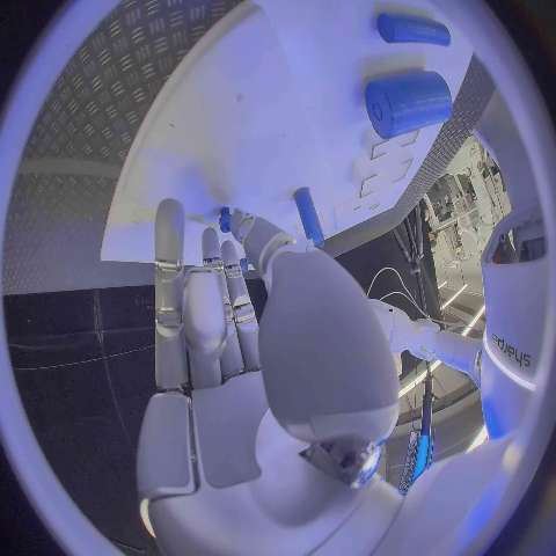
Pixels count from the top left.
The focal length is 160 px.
<question>the depth at the small blue peg located at (224,218)?
Options: 12 cm | 19 cm</question>
<answer>12 cm</answer>
<question>I'd like to know the distance between the spot at pixel (163,196) and the small blue peg located at (224,218).
Options: 2 cm | 3 cm | 1 cm | 5 cm</question>
<answer>5 cm</answer>
<question>I'm trying to tell which is farther from the camera, the spot at pixel (363,212) or the spot at pixel (163,196).
Options: the spot at pixel (363,212) | the spot at pixel (163,196)</question>
<answer>the spot at pixel (363,212)</answer>
<question>What's the camera's distance to the spot at pixel (351,218)?
Options: 14 cm | 4 cm | 28 cm | 7 cm</question>
<answer>28 cm</answer>
<question>Report the depth value at the spot at pixel (357,166).
Options: 3 cm | 6 cm | 2 cm | 13 cm</question>
<answer>13 cm</answer>
